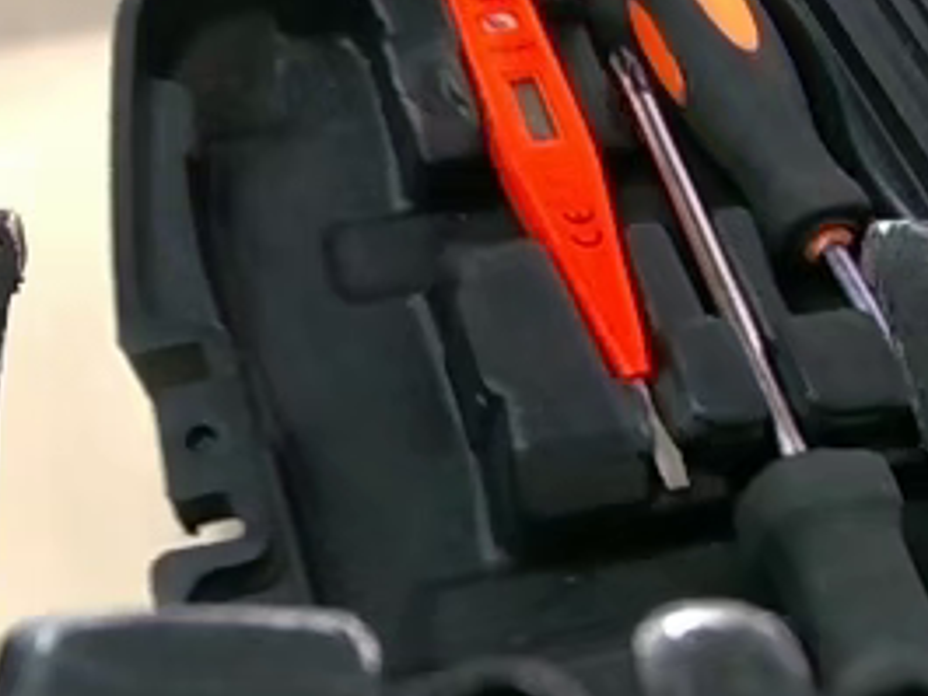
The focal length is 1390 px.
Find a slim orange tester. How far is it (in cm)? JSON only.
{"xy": [530, 134], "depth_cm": 25.5}
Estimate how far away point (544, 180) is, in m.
0.248
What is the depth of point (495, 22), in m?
0.276
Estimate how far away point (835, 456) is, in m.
0.203
